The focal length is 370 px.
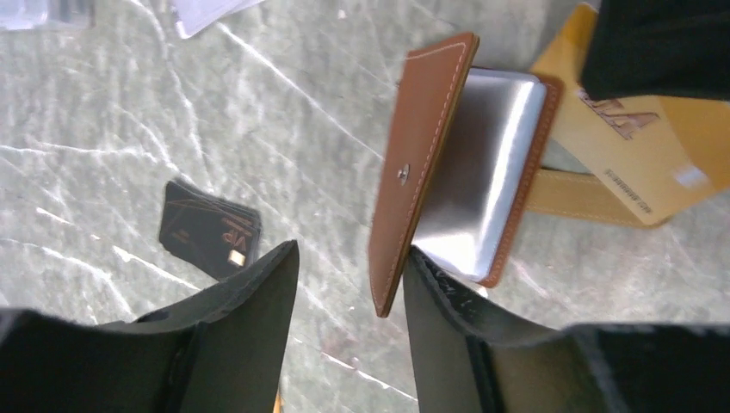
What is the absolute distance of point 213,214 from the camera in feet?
0.86

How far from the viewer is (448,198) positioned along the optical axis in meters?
0.18

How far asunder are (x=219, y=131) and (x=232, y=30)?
0.07 m

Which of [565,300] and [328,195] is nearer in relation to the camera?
[565,300]

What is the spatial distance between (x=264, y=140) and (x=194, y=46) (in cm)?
8.2

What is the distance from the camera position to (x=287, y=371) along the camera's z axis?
271 millimetres

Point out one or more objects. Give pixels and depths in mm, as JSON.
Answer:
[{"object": "brown leather card holder", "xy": [430, 172], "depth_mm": 124}, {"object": "orange-tan card", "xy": [620, 146], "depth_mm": 157}, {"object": "black card", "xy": [207, 232], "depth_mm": 268}, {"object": "marble tabletop", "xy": [129, 129], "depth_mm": 287}]

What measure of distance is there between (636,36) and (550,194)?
77mm

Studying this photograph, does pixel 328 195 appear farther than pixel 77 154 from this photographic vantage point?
No

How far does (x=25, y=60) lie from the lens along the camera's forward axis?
32.0cm

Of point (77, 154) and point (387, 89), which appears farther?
point (77, 154)

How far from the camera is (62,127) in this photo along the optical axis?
0.32m

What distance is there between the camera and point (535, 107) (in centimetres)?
15.8

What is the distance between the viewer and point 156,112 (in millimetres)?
272

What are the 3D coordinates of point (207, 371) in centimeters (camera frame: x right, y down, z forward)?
(-2.7, 2.8, 6.5)

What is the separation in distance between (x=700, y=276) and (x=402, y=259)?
0.14 m

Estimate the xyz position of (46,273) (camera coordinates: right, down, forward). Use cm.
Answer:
(-32.5, 6.6, 37.5)

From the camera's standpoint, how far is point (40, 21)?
0.30m
